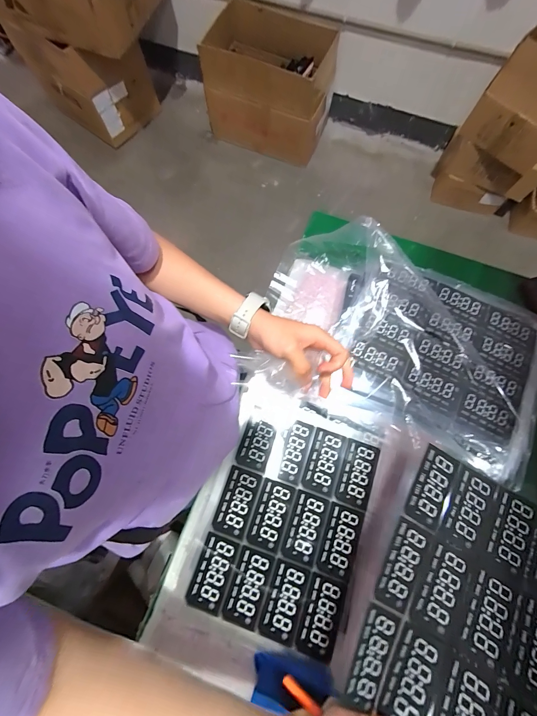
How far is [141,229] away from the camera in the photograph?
1.066 feet

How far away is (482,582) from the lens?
1.168ft

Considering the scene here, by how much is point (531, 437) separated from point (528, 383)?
0.086 meters

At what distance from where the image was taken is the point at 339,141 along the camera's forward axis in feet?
4.948

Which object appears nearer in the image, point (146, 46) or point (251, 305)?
point (251, 305)

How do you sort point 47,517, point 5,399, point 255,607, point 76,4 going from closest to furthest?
point 5,399 < point 47,517 < point 255,607 < point 76,4

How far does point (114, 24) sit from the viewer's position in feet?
3.452

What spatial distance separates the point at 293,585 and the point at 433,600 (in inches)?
6.95

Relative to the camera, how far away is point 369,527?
44.3cm

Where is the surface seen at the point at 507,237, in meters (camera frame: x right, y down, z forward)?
(1.135, -0.573, 1.405)

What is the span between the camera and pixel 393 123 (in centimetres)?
145.7

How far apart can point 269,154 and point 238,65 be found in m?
0.381

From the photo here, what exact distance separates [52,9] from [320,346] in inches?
61.49

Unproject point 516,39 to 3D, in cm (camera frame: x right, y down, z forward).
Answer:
(86.8, -111.5, 101.0)

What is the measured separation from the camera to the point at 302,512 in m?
0.454

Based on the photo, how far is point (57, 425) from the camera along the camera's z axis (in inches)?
7.68

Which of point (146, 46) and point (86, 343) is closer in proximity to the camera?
point (86, 343)

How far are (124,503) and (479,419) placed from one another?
495mm

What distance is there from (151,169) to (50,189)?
5.897 feet

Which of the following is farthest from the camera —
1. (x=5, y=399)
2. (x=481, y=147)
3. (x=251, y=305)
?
(x=481, y=147)

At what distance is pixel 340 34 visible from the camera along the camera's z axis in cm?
118.9

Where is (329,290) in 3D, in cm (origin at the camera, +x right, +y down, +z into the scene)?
(10.6, -11.9, 52.5)

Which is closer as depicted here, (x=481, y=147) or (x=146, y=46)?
(x=481, y=147)
